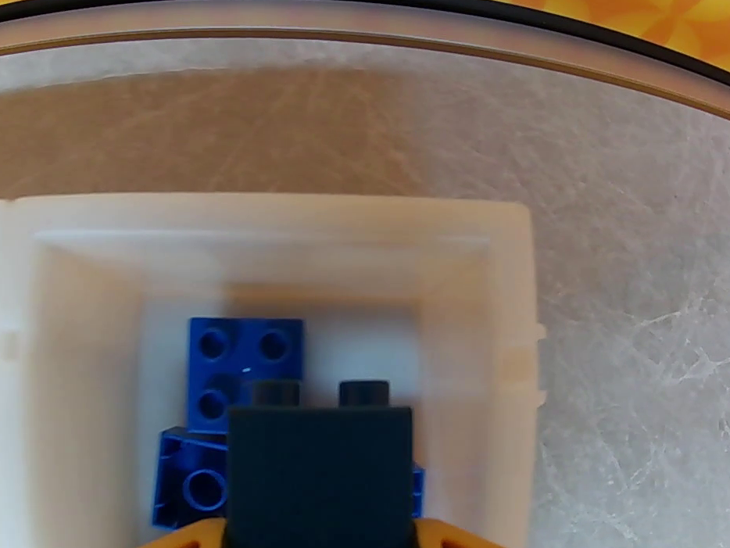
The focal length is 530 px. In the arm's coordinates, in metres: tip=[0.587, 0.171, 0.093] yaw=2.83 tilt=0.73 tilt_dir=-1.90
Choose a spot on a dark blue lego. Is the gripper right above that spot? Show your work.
Dark blue lego: pixel (317, 488)
Spot straight below the gripper: (318, 529)
Gap right in the picture ≈ 0.000 m
Gap up in the picture ≈ 0.010 m
Picture right, in the arm's axes = (cos(yaw), sin(yaw)) = (cos(2.83), sin(2.83)) = (-0.952, 0.307)
Picture up, in the arm's axes = (-sin(yaw), cos(yaw)) = (-0.307, -0.952)
Move = gap right * picture right + gap up * picture up = 0.000 * (-0.952, 0.307) + 0.010 * (-0.307, -0.952) = (-0.003, -0.010) m
New position = tip + move = (0.587, 0.171) + (-0.003, -0.010) = (0.584, 0.161) m
Distance to move = sqrt((-0.003)^2 + (-0.010)^2) = 0.010 m
Lined up (within 0.02 m)? 0.010 < 0.02, so yes
